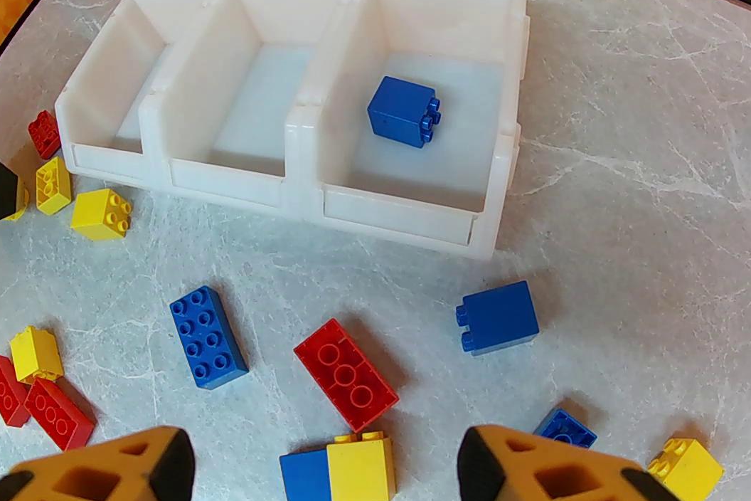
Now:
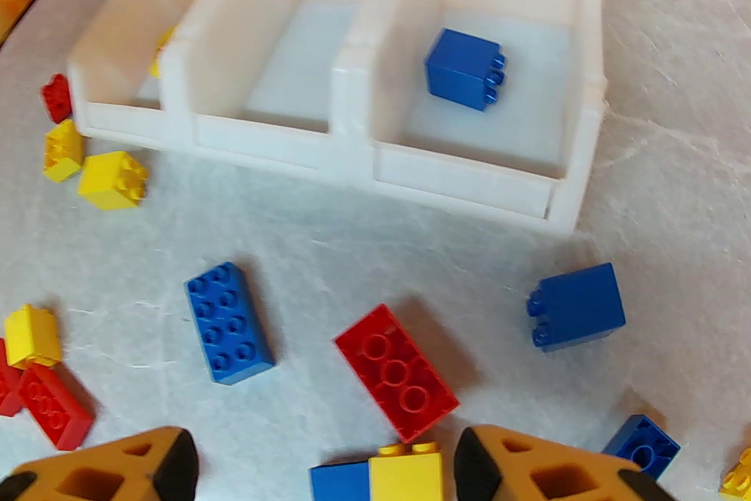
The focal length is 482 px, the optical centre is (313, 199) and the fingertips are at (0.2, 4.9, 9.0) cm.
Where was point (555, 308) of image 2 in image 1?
[476, 319]
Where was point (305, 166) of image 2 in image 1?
[266, 204]
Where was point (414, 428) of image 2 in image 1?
[363, 419]
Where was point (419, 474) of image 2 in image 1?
[367, 457]
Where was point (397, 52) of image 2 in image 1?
[343, 99]
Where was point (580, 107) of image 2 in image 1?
[494, 153]
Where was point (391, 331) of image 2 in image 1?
[341, 341]
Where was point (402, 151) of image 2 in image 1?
[345, 192]
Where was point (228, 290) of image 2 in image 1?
[206, 310]
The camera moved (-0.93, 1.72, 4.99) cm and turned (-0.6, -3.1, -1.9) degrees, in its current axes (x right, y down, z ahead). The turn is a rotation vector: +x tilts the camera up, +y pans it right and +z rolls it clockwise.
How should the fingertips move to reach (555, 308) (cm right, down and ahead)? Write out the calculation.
In image 1: (476, 319)
Lens distortion: too large to triangulate
Estimated depth ≈ 19.3 cm
Right of the camera ≈ 11.0 cm
Down from the camera ≈ 4.9 cm
From the fingertips = (right, down, depth) - fingertips = (11.0, 4.9, 19.3) - (0.2, 4.9, 9.0) = (10.8, 0.0, 10.3) cm
Would closing now pinch that exact spot? no
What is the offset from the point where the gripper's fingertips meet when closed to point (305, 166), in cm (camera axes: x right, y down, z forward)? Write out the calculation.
In image 1: (266, 204)
Lens distortion: small
With the camera's turn undone = (266, 204) rotated by (0.6, 3.1, 1.9) degrees = (292, 198)
Disparity in y = 198 - 166 = 32 px
Pixels from centre = 198 - 199 = -1 px
Depth = (focal length * move down - pixels from centre * move ahead) / disparity = (482 * 1.72 - (-1) * 4.99) / 32 = (829.04 - (-4.99)) / 32 = 834.03 / 32 = 26.1 cm
Right of the camera = (x - centre x) * depth / focal length = (305 - 313) * 26.1 / 482 = -0.4 cm
Down from the camera = (y - centre y) * depth / focal length = (166 - 199) * 26.1 / 482 = -1.8 cm
From the fingertips = (right, down, depth) - fingertips = (-0.4, -1.8, 26.1) - (0.2, 4.9, 9.0) = (-0.6, -6.7, 17.1) cm
Would closing now pinch that exact spot? no
